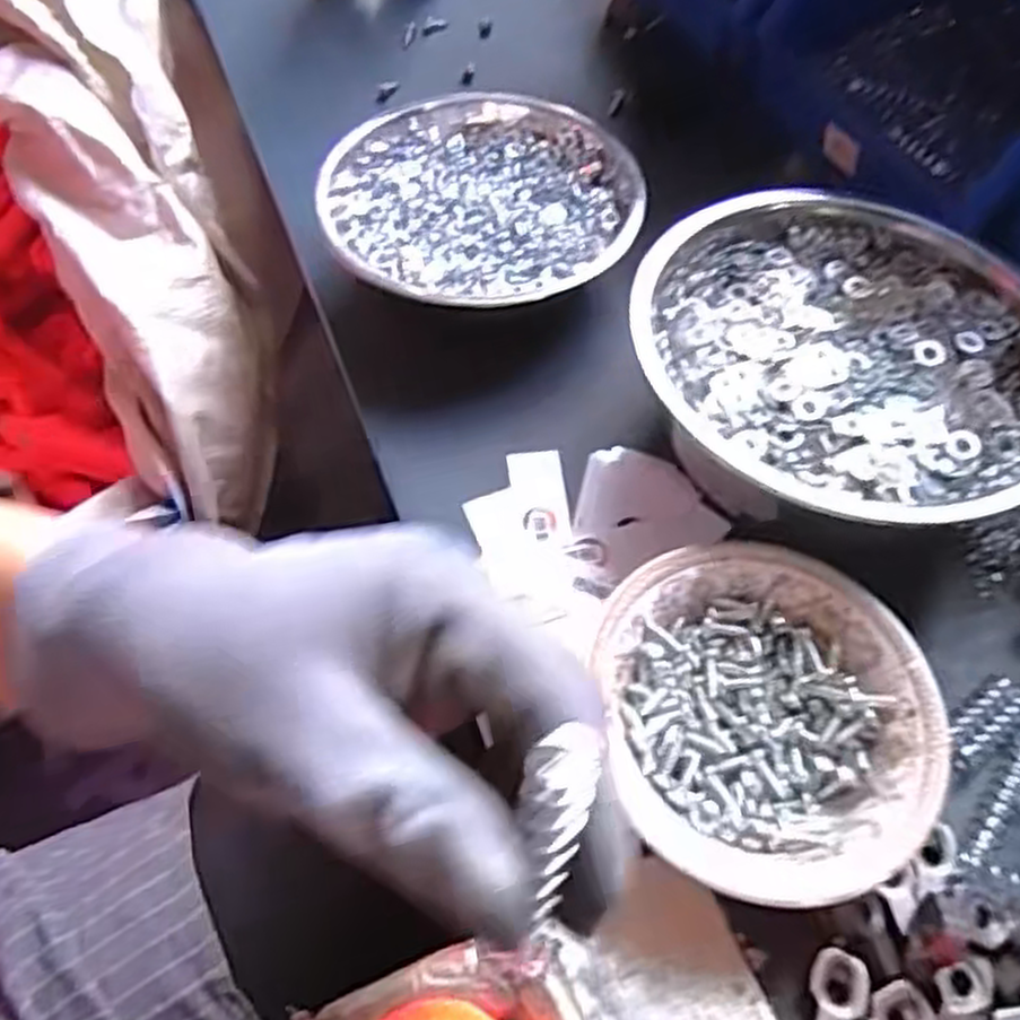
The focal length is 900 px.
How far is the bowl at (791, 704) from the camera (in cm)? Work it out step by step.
Edge pixels: (773, 545), (773, 911)
Real size: about 13.3 cm
Size in pixels = 911 - 545 = 366 px
Depth = focal length * real size / size in pixels = 900 * 13.3 / 366 = 32.7 cm
